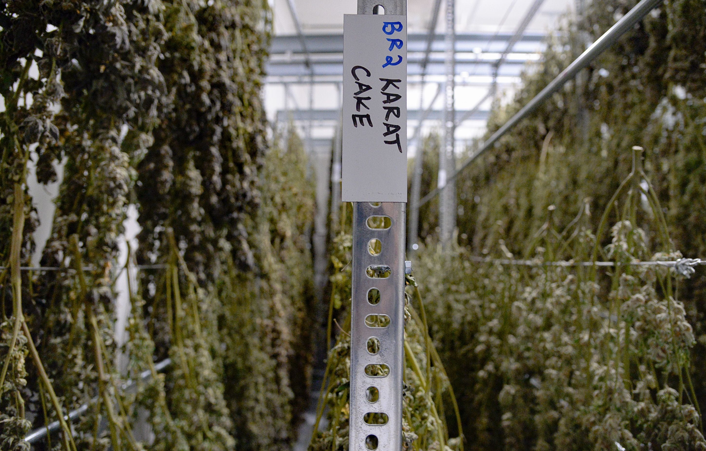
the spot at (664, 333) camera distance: 52 centimetres.
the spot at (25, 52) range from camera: 51 centimetres.
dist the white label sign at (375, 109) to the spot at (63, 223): 31 centimetres.
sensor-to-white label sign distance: 49 centimetres.
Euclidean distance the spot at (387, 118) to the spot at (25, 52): 31 centimetres.
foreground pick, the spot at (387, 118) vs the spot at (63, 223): The spot at (387, 118).
